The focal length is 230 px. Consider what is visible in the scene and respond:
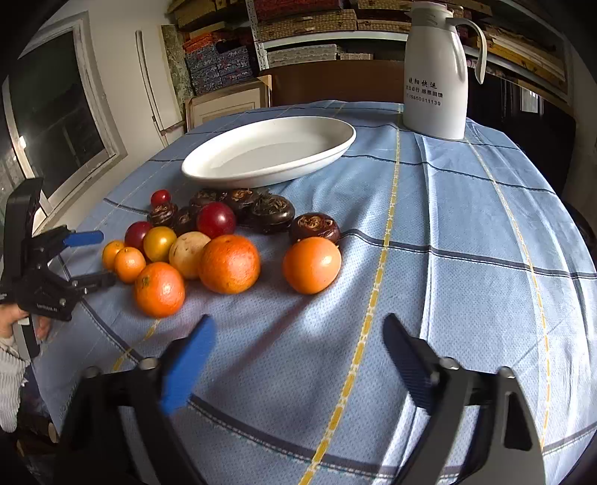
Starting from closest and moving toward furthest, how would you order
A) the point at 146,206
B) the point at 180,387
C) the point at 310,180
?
the point at 180,387 → the point at 310,180 → the point at 146,206

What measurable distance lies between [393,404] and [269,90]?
136.5 cm

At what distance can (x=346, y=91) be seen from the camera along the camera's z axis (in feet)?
3.14

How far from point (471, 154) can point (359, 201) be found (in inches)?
10.58

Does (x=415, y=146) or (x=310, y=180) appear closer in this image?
(x=310, y=180)

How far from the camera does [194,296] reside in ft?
0.56

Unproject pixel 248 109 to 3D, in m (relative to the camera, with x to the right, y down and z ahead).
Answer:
(-0.300, -0.835, 1.114)

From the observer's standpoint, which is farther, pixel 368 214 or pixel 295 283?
pixel 368 214

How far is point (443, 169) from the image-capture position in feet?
0.83

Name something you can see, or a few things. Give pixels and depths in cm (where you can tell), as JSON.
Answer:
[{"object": "lone orange", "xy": [311, 265], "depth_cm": 14.2}, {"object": "white thermos jug", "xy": [434, 71]}]

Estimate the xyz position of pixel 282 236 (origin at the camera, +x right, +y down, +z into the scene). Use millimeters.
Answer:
(-16, -16, 203)

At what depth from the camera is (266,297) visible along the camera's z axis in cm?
16.1

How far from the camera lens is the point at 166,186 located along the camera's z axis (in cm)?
33.6

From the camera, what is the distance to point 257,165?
301 mm

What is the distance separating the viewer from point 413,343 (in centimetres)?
7.9

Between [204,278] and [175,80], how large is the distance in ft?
5.59

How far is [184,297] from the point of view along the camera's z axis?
15.9 centimetres

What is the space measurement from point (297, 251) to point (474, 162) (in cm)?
33.5
